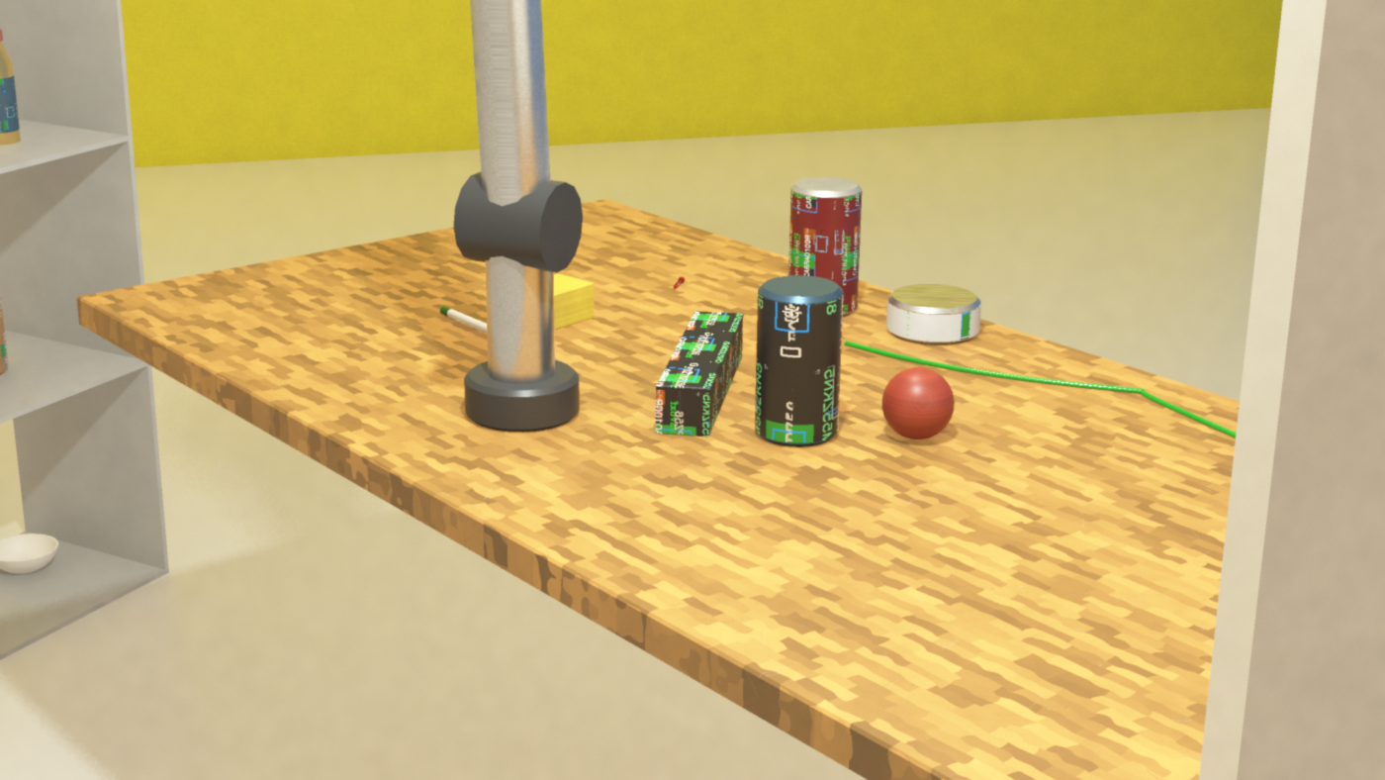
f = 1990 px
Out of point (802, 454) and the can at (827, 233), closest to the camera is point (802, 454).
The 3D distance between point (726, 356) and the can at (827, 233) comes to 0.8 ft.
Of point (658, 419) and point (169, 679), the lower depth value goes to point (658, 419).
